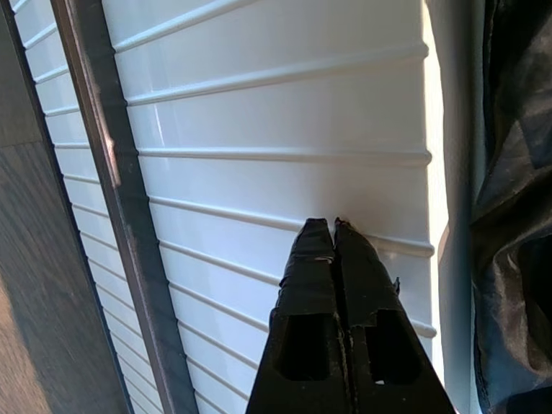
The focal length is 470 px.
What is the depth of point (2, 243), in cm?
41.7
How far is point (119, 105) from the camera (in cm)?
21.4
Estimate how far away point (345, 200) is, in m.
0.13
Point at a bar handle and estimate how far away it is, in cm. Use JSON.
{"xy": [112, 179], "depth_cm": 22.0}
